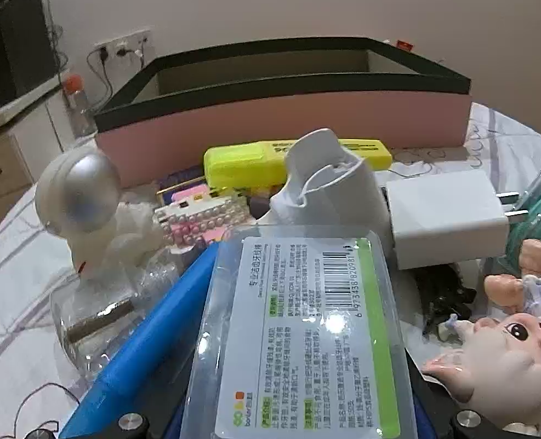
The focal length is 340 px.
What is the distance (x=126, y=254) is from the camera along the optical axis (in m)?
0.151

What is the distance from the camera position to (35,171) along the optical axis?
2.925ft

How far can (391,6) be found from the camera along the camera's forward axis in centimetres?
116.1

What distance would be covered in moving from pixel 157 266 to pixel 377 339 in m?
0.097

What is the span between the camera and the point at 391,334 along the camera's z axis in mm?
85

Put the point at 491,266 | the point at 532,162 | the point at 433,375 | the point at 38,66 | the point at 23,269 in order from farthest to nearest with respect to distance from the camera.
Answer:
the point at 38,66
the point at 532,162
the point at 23,269
the point at 491,266
the point at 433,375

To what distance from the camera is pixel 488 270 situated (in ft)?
0.448

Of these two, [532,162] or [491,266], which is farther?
[532,162]

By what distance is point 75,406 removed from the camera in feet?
0.329

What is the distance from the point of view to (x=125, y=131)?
208 millimetres

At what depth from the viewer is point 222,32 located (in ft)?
3.878

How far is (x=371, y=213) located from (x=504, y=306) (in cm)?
6.1

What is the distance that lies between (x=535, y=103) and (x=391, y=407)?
2.166 meters

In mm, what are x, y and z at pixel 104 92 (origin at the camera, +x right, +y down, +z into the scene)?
(-695, -552, 1227)

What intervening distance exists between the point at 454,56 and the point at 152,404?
1.729 metres

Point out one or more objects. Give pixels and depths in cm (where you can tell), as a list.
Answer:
- blue case (151, 345): 10.1 cm
- white charger (446, 219): 12.0 cm
- yellow highlighter (249, 161): 16.1 cm
- clear plastic box (304, 334)
- pig doll (507, 361): 7.2 cm

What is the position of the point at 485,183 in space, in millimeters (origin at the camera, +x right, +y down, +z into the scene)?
(93, -19, 127)
